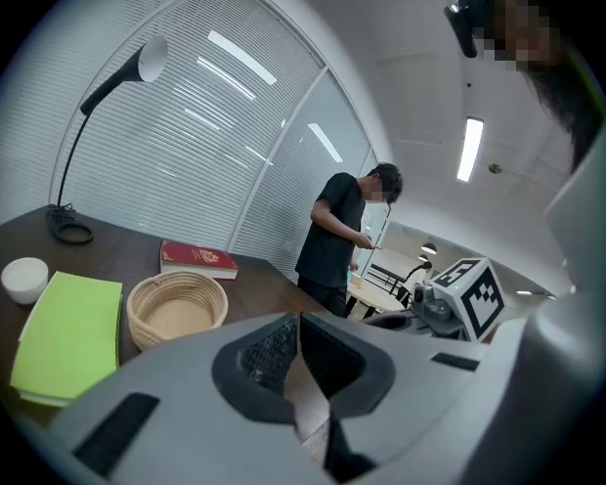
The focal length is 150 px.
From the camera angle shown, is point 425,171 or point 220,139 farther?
point 425,171

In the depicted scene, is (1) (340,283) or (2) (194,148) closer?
(2) (194,148)

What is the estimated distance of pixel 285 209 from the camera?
105.7 centimetres

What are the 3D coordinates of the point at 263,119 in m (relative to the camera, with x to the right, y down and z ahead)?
(-0.228, -0.718, 0.699)

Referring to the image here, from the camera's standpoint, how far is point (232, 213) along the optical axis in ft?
2.632

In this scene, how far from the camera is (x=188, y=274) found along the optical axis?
0.276 meters

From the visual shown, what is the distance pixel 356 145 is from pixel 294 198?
3.255ft

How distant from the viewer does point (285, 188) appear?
0.989 metres

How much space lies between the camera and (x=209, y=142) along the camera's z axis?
57.2 centimetres

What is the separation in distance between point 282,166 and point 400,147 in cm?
277.0

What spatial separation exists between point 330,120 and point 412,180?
320.7 centimetres

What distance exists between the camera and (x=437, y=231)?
2516 mm

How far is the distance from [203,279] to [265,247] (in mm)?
748

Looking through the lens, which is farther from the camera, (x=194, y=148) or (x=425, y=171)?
(x=425, y=171)

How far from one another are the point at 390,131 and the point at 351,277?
236.1 centimetres

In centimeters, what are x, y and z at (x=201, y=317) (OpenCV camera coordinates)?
(-22.8, 17.0, 27.2)

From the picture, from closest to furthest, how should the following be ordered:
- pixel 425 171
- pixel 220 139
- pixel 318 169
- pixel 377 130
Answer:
pixel 220 139
pixel 318 169
pixel 377 130
pixel 425 171

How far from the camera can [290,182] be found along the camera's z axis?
999 mm

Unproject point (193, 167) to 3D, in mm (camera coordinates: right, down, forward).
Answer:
(-531, -364, 569)

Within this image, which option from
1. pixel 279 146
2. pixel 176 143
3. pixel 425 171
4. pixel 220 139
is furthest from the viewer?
pixel 425 171

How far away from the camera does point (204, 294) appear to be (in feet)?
0.972

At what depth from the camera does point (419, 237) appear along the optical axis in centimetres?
392.4

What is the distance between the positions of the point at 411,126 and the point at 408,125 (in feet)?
0.178
